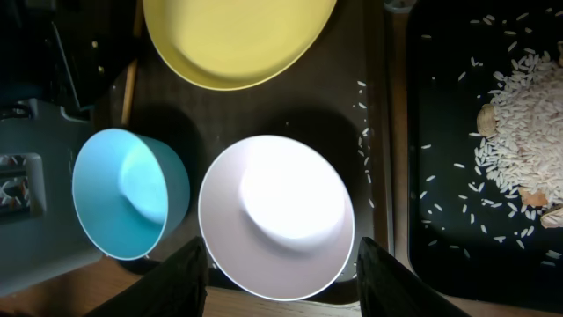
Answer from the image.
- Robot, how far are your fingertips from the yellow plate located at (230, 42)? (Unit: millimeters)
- 215 mm, roughly.
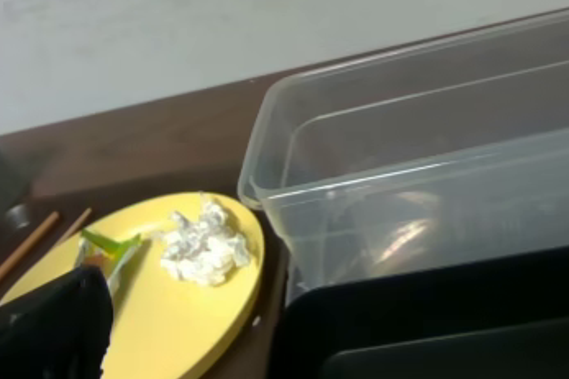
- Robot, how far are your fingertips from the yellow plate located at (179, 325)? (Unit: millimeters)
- 272 mm, roughly.
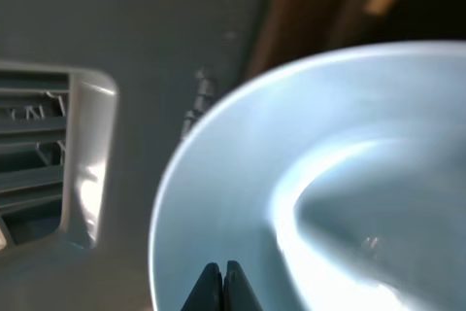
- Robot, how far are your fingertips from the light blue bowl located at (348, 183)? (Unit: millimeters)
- 50 mm, roughly.
